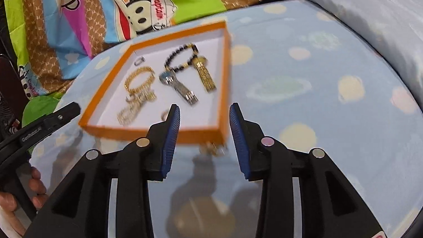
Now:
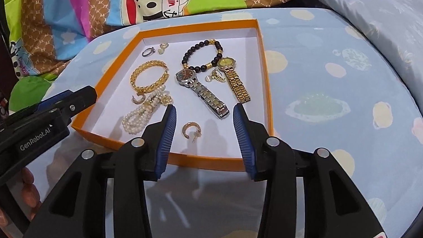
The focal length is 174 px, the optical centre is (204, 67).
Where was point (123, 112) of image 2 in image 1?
[119, 110]
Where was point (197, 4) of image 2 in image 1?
[182, 14]
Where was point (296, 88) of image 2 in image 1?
[257, 73]
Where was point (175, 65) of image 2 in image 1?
[159, 69]
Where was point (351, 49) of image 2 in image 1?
[319, 32]
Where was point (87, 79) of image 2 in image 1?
[89, 90]
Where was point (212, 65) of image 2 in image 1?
[188, 65]
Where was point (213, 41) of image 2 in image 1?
[190, 45]
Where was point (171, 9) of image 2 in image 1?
[160, 22]
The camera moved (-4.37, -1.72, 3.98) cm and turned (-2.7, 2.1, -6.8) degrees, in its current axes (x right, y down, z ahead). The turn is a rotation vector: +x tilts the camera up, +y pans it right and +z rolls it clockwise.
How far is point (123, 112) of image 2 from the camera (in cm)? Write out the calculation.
Same point in image 1: (119, 110)
Lens distortion: too large to triangulate
Depth by eye: about 19.3 cm
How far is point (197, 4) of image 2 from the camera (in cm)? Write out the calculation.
Same point in image 1: (182, 14)
Lens distortion: small
With the camera's turn undone = (182, 14) rotated by (2.7, -2.1, 6.8) degrees = (182, 2)
Parallax in x = 182 - 197 = -15 px
Pixels from centre = 182 - 204 = -22 px
Depth = (focal length * move right - pixels from centre * move ahead) / parallax = (174 * (-4.37) - (-22) * 3.98) / (-15) = (-760.38 - (-87.56)) / (-15) = -672.82 / (-15) = 44.9 cm
